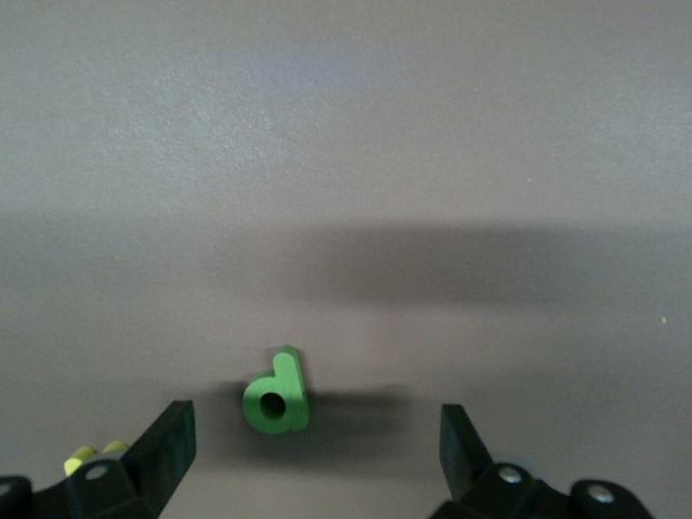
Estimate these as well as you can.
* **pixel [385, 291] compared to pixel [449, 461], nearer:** pixel [449, 461]
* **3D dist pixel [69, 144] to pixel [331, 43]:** 105 mm
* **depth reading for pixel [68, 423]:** 176 mm
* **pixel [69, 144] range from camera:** 157 mm
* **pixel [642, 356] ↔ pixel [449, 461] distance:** 91 mm
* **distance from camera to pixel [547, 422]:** 167 mm
